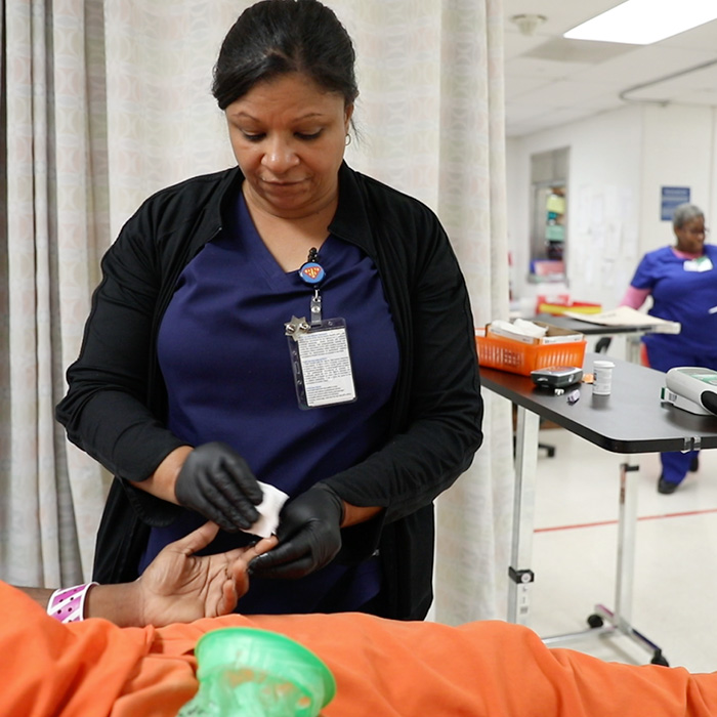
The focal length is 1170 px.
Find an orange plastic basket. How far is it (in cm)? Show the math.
Position in the image: (526, 354)
Opposite edges: (478, 352), (584, 355)
Size in pixels = sqrt((584 - 478)**2 + (355 - 352)**2) = 106 px
Physical size ~ 18.4 cm
Depth = focal length * physical size / size in pixels = 1170 * 18.4 / 106 = 203.1 cm
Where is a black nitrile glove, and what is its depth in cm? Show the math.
Position in the image: (219, 487)
Opposite edges: (188, 454), (253, 523)
Size in pixels = sqrt((253 - 188)**2 + (523 - 454)**2) = 95 px
Physical size ~ 10.6 cm
Depth = focal length * physical size / size in pixels = 1170 * 10.6 / 95 = 130.5 cm
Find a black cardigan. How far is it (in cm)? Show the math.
Position in the image: (419, 397)
Opposite edges: (84, 345), (480, 404)
Size in pixels = sqrt((480 - 84)**2 + (404 - 345)**2) = 400 px
Physical size ~ 50.2 cm
Depth = focal length * physical size / size in pixels = 1170 * 50.2 / 400 = 146.8 cm
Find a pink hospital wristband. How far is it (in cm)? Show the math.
Position in the image: (69, 603)
Opposite edges: (51, 617), (96, 583)
Size in pixels = sqrt((96 - 51)**2 + (617 - 583)**2) = 56 px
Physical size ~ 6.8 cm
Depth = focal length * physical size / size in pixels = 1170 * 6.8 / 56 = 142.1 cm
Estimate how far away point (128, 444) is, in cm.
138.0
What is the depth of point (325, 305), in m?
1.44
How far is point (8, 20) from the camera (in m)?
1.91
